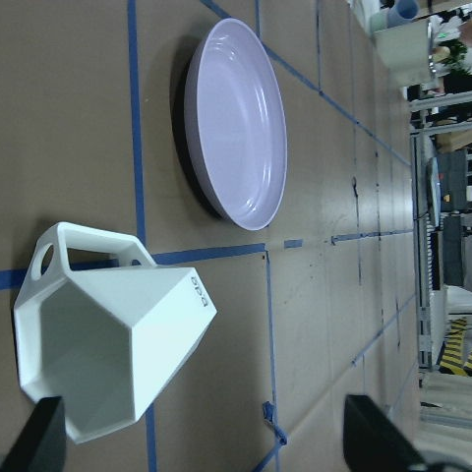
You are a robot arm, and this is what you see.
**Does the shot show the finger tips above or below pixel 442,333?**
Below.

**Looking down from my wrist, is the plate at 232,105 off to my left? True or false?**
False.

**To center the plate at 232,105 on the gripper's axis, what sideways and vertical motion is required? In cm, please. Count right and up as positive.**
[4.9, 15.8]

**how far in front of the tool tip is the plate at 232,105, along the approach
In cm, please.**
31.4

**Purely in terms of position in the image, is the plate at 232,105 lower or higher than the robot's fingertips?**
Higher.

